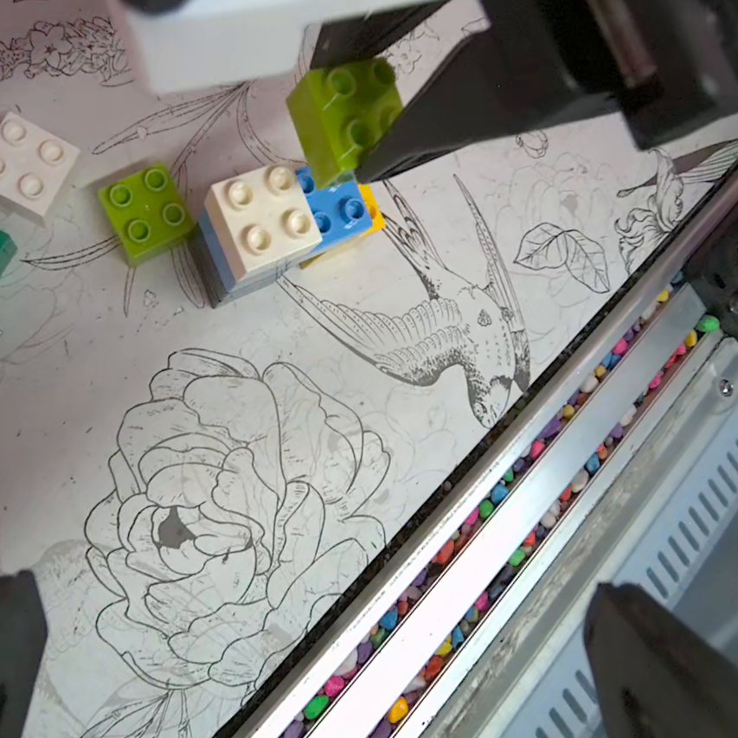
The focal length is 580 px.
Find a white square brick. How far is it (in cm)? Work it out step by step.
Location: (26, 162)
Edge pixels: (3, 200), (43, 129)
Size in the image = √((43 − 3)² + (200 − 129)²) = 81 px
Physical size ≈ 3.2 cm
Distance = focal length × physical size / size in the image = 580 × 3.2 / 81 = 22.9 cm
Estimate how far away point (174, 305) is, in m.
0.27
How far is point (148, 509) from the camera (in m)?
0.25
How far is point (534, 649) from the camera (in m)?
0.29
